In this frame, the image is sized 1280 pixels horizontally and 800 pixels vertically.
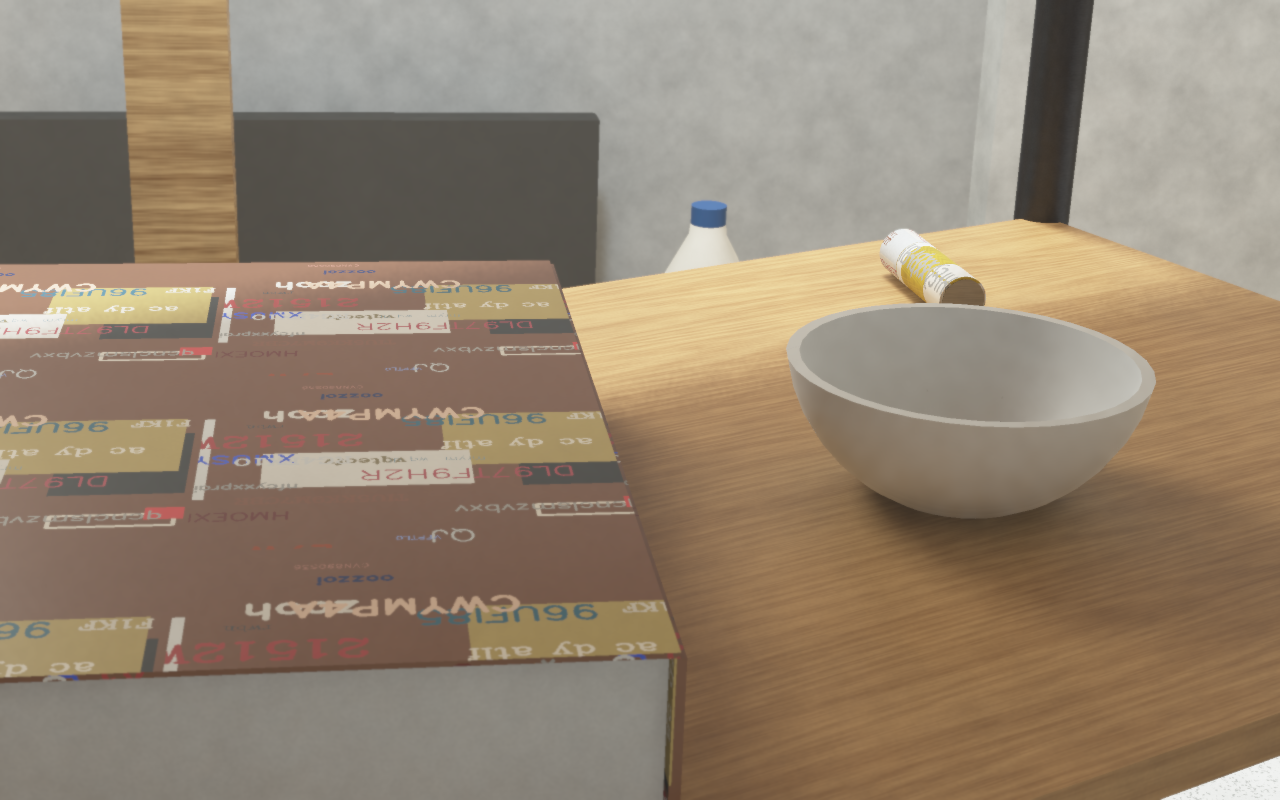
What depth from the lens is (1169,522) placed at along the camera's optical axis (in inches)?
17.60

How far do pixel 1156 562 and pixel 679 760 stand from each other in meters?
0.154

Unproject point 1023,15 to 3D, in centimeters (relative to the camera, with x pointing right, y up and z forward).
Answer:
(42.8, 42.9, 222.9)

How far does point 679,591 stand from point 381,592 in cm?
9.6

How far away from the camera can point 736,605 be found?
401 millimetres

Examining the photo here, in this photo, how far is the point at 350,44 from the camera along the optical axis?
10.063 ft

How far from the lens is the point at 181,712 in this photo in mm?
302

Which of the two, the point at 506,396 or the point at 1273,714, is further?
the point at 506,396

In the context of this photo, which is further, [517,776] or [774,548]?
[774,548]

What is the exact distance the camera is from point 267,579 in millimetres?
327

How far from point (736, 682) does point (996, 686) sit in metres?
0.049

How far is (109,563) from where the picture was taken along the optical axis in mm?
330

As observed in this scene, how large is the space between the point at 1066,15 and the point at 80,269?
1.110ft

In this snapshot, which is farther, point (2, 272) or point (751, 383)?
point (751, 383)

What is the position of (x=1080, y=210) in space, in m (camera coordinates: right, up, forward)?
(0.512, 0.220, 2.322)

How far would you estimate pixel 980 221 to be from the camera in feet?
7.634

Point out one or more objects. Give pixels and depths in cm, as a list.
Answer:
- bowl (967, 384): 48.6 cm

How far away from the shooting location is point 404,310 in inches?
18.05
